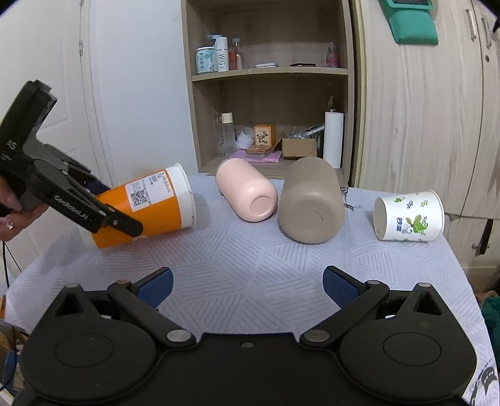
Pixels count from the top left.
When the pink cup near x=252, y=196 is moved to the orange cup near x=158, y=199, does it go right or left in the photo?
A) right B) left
B
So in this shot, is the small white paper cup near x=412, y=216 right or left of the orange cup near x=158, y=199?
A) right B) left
A
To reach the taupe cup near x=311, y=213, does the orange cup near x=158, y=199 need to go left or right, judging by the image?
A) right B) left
A
